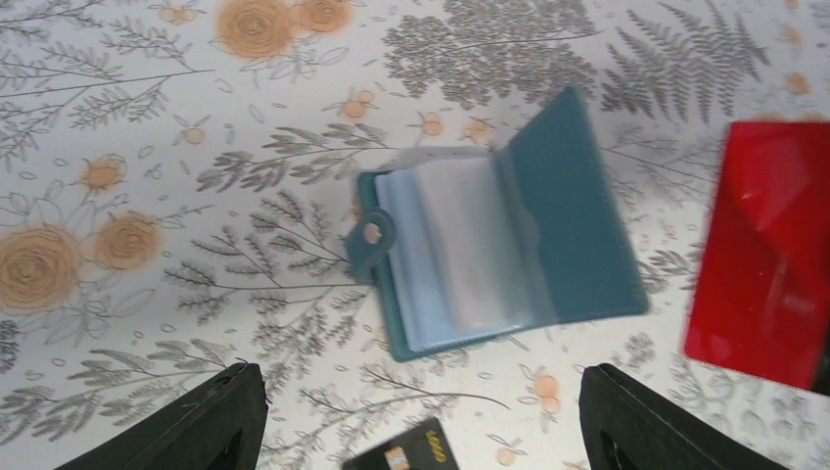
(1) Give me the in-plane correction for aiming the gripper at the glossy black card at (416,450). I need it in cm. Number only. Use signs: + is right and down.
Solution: -0.3, 11.8
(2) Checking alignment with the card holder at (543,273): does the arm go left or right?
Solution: right
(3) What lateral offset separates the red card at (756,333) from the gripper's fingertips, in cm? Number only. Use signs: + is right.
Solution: 11.1
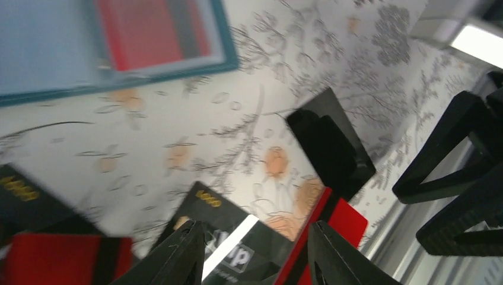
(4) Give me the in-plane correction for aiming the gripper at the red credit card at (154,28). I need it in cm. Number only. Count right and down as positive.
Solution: -6.1, -6.9
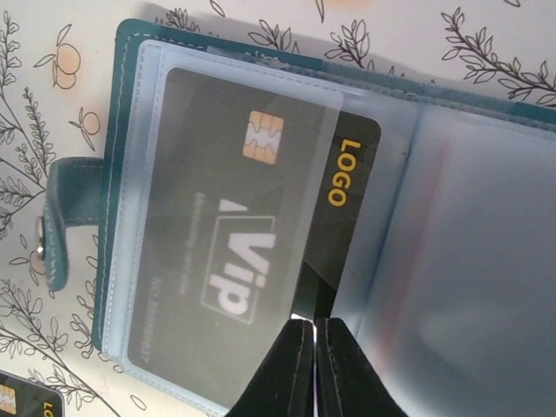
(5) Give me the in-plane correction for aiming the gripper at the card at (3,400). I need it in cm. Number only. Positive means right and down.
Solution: -12.2, 7.2
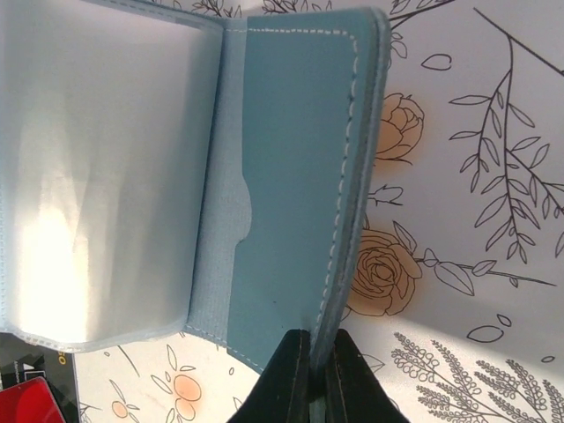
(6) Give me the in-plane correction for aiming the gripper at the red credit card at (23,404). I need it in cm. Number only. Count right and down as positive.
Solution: -14.5, 9.0
